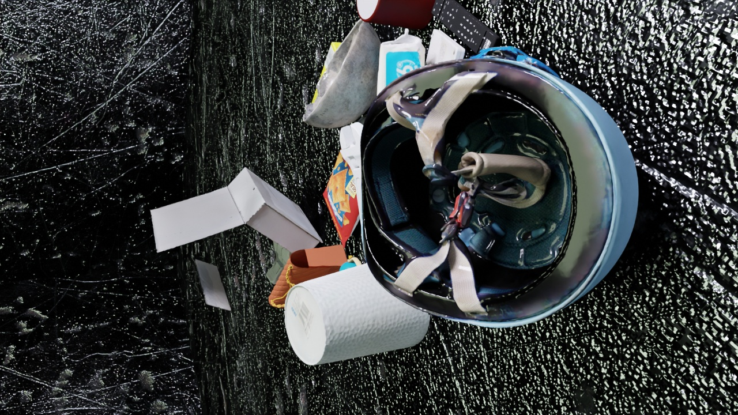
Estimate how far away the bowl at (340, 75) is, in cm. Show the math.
Endpoints: (368, 22), (320, 127)
Actual size ≈ 17.7 cm
Apparent size = √((368 − 320)² + (127 − 22)²) = 115 px
Focal length ≈ 530 px
Depth = focal length × actual size / apparent size = 530 × 17.7 / 115 = 81.6 cm
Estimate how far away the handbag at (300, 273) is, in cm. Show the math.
Endpoints: (268, 298), (343, 248)
Actual size ≈ 17.2 cm
Apparent size = √((343 − 268)² + (298 − 248)²) = 90 px
Depth = focal length × actual size / apparent size = 530 × 17.2 / 90 = 101.3 cm
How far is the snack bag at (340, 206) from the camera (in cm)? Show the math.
Endpoints: (338, 154), (344, 246)
Actual size ≈ 16.0 cm
Apparent size = √((344 − 338)² + (246 − 154)²) = 92 px
Depth = focal length × actual size / apparent size = 530 × 16.0 / 92 = 92.2 cm
